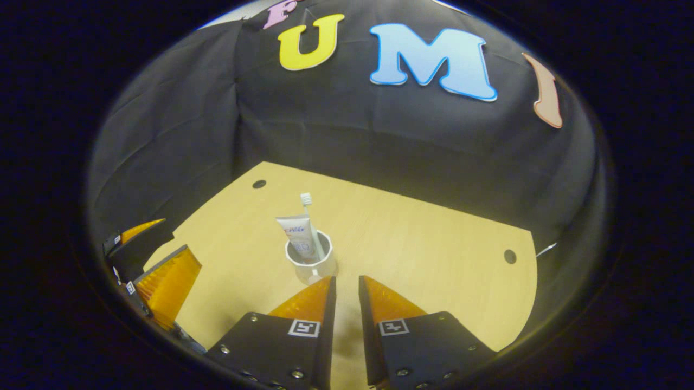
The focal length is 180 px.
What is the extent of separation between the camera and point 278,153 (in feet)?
2.342

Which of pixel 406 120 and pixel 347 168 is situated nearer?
pixel 406 120

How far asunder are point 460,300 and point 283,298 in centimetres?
35.1

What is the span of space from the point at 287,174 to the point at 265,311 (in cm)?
52.6

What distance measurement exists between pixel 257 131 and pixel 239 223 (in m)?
0.551

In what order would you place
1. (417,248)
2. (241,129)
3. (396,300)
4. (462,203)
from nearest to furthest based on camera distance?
(396,300)
(417,248)
(462,203)
(241,129)

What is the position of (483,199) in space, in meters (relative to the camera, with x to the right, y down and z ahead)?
(0.430, -0.005, 0.427)

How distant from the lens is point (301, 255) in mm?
273

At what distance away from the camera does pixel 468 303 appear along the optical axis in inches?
8.94

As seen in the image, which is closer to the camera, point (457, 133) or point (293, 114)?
point (457, 133)

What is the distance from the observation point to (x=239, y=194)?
51.8cm

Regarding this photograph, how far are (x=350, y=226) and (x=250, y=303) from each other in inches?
12.06

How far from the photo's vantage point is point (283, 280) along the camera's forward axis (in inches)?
11.57

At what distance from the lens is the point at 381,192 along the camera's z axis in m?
0.531

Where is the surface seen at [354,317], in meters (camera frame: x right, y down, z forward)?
(0.011, 0.229, 0.236)

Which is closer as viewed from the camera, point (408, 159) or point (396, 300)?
point (396, 300)

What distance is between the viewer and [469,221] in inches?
16.26

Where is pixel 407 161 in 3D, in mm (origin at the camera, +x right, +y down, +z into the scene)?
(175, -135, 480)

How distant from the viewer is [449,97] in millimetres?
302

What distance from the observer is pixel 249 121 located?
676mm

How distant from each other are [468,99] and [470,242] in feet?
1.378

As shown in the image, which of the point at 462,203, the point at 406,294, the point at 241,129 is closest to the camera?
the point at 406,294

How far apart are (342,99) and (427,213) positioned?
457 millimetres
